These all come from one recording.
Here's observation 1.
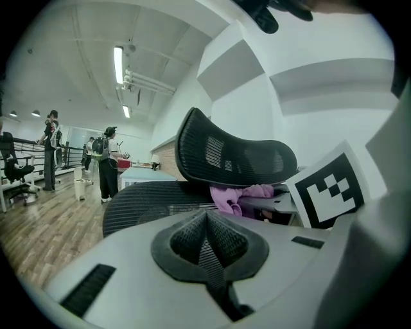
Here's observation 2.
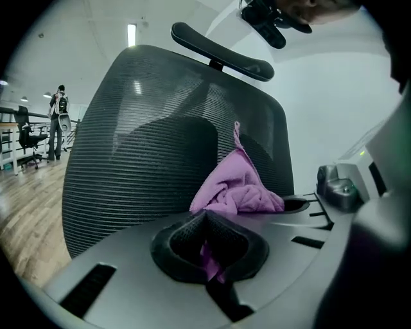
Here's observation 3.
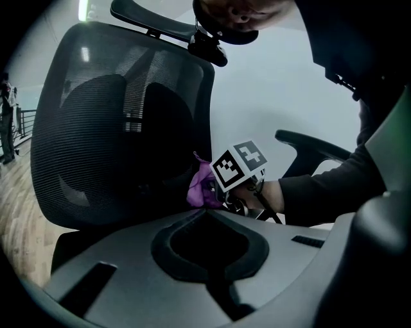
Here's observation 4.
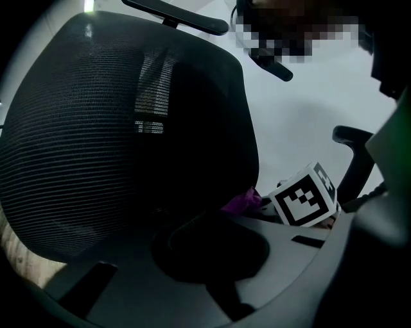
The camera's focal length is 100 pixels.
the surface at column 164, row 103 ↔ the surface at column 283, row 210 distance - 21.6 cm
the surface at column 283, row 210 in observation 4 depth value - 8.7 cm
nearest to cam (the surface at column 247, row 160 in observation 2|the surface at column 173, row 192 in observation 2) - the surface at column 173, row 192 in observation 2
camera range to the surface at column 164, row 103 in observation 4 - 12.7 cm
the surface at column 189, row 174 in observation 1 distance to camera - 12.3 cm
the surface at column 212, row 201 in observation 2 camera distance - 11.8 cm
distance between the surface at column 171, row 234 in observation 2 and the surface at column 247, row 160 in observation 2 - 13.5 cm
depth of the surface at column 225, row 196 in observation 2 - 11.7 cm
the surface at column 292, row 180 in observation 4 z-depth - 8.6 cm
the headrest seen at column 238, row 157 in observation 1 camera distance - 19.4 cm
